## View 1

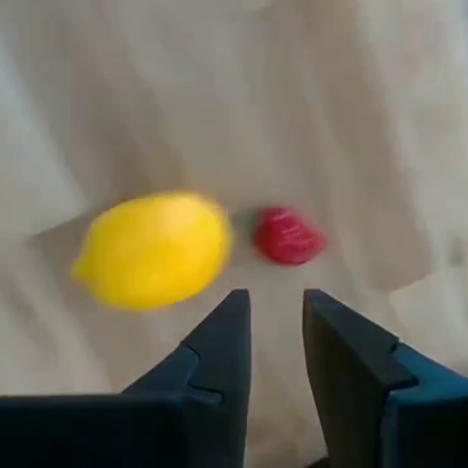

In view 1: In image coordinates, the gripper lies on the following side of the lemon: right.
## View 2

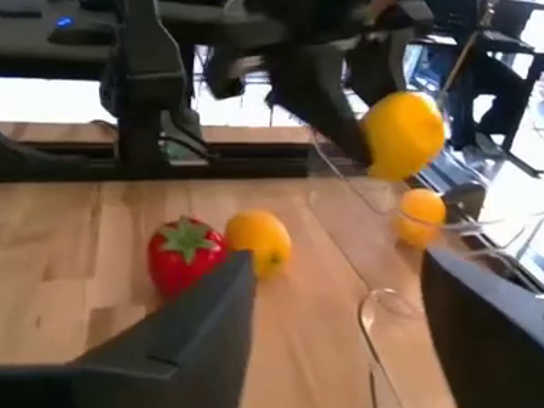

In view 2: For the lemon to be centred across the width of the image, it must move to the left.
